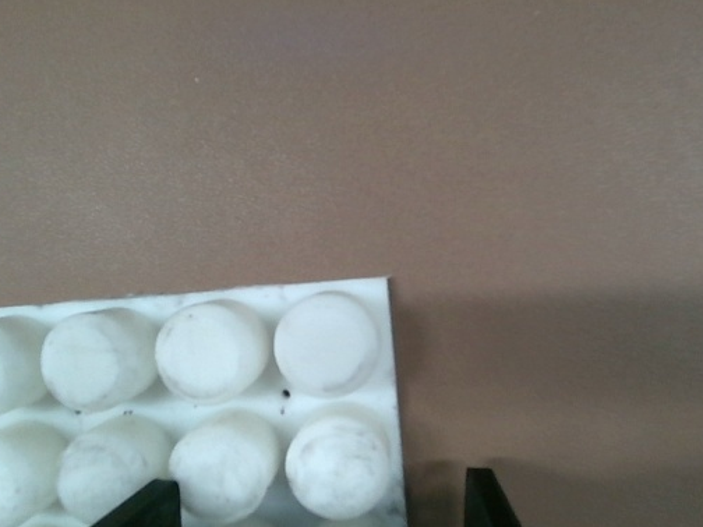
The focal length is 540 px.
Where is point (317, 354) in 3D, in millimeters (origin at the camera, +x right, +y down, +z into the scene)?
(-8, 22, 132)

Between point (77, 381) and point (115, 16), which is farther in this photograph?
point (115, 16)

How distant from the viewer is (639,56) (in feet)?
0.47

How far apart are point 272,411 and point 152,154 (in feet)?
0.27

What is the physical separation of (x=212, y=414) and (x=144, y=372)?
0.02 m

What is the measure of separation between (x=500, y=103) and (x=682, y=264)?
6.6 centimetres

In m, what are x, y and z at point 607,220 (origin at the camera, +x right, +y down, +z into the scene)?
(0.069, -0.011, 0.145)

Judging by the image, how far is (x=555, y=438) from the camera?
14.5cm

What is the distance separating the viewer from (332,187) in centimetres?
15.2

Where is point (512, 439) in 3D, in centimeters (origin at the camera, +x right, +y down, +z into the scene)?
(4.5, 4.9, 14.7)

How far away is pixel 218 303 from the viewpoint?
0.456 feet

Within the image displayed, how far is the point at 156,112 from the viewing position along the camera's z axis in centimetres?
15.7

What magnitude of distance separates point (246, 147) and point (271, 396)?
71 millimetres

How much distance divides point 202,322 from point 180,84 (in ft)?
0.23

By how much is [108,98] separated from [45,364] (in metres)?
0.08

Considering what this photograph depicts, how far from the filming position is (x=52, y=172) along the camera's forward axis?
0.16 metres

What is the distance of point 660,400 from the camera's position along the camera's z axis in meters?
0.14

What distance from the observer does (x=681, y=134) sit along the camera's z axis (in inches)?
5.63

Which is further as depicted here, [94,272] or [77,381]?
[94,272]

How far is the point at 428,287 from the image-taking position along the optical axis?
0.15 meters
